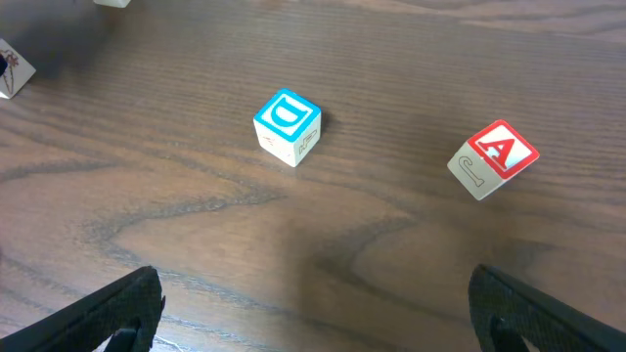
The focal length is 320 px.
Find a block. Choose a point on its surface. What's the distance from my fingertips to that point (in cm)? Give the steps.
Where the fingertips would meet: pixel (309, 291), depth ≈ 9.5 cm
Block: pixel (496, 153), depth ≈ 17.2 cm
Ahead = object depth - fingertip depth = 17.2 - 9.5 = 7.7 cm
Right of the fingertips ≈ 10.2 cm
Down from the fingertips ≈ -4.7 cm
Total distance = √(ahead² + right² + down²) = √(7.7² + 10.2² + (-4.7)²) = 13.6 cm
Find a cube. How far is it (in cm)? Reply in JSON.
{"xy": [18, 72], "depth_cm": 22.6}
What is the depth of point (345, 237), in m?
0.181
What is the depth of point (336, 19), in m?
0.259
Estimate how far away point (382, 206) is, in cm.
18.8
